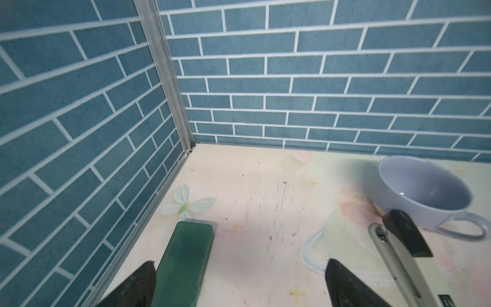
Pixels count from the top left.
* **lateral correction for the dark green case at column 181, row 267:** 8.9 cm left
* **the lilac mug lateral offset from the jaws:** 33.3 cm right
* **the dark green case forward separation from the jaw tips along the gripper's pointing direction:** 11.1 cm
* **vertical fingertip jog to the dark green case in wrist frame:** 16.8 cm down
